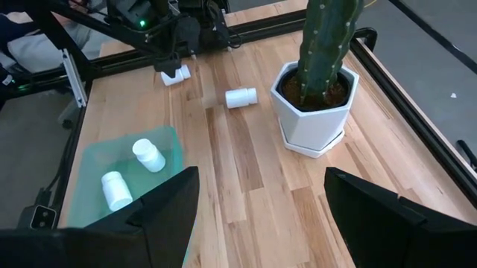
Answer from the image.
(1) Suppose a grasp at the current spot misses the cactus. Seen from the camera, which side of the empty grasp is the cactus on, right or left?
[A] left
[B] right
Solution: B
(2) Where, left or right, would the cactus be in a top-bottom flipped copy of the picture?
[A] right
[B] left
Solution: A
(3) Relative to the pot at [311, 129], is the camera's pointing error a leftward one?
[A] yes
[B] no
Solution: A
